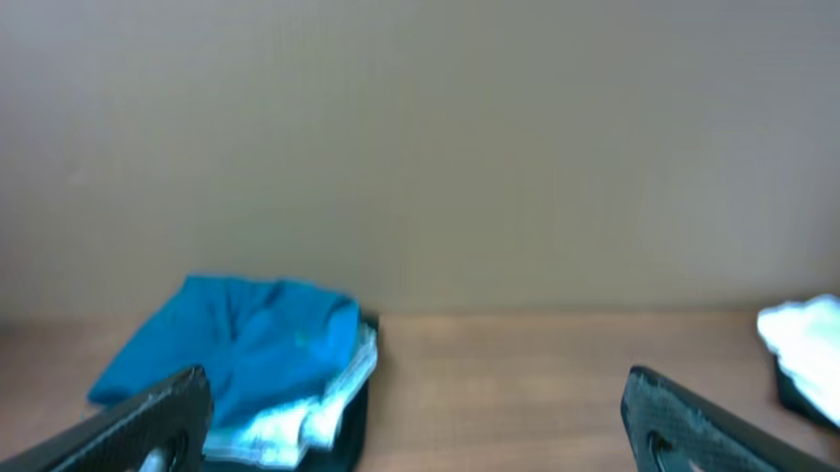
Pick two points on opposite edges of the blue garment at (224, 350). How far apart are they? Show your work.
True span: about 25.2 cm
Opposite edges: (126, 345), (349, 358)
Span in the image = sqrt((349 - 126)^2 + (358 - 345)^2) = 223 px
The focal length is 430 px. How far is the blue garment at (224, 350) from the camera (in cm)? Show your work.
Depth = focal length * true span / span in the image = 430 * 25.2 / 223 = 48.6 cm
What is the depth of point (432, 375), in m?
0.59
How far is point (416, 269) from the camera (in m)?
0.66
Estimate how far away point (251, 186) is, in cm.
56.5
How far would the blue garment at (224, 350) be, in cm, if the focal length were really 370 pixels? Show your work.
Depth = focal length * true span / span in the image = 370 * 25.2 / 223 = 41.8 cm
